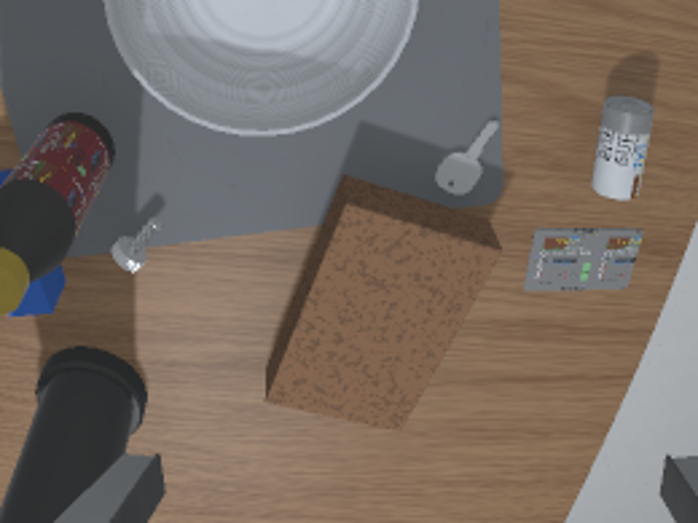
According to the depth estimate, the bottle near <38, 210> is 33 cm from the camera.
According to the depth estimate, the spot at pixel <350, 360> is 49 cm from the camera.
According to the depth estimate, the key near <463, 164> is 46 cm from the camera.
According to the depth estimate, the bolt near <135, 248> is 46 cm from the camera.
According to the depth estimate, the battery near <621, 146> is 42 cm from the camera.
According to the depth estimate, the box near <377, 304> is 47 cm from the camera.
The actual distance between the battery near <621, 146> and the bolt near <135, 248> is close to 32 cm.
